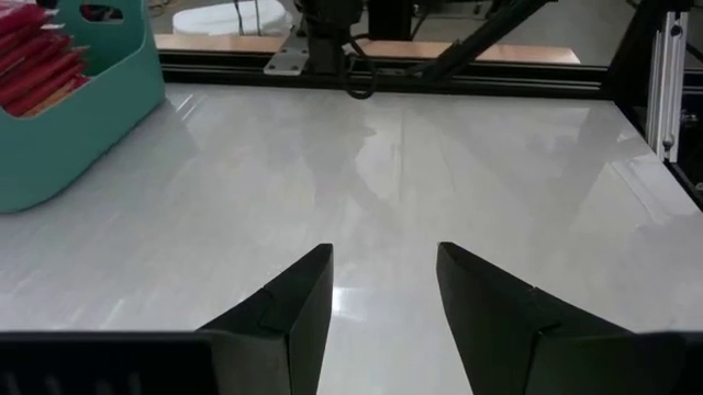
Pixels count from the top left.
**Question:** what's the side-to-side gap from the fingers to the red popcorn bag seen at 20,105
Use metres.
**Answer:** Left 0.322 metres.

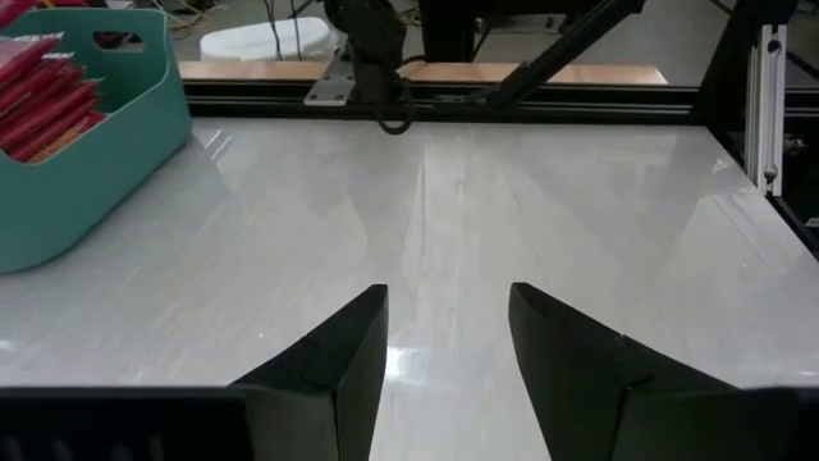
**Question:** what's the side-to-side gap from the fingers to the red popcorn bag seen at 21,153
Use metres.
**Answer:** Left 0.328 metres.

